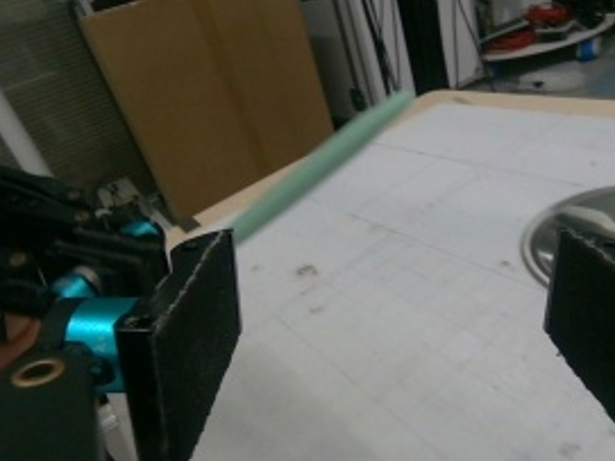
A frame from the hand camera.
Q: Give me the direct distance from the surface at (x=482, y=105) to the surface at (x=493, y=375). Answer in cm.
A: About 49.9 cm.
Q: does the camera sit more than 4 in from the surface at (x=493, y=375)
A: Yes.
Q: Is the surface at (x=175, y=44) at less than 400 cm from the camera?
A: Yes.
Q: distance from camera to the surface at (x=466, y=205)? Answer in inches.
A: About 16.4 in.
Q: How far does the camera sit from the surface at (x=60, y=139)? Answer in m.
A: About 2.378 m.
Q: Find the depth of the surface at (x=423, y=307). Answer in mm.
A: About 323 mm.
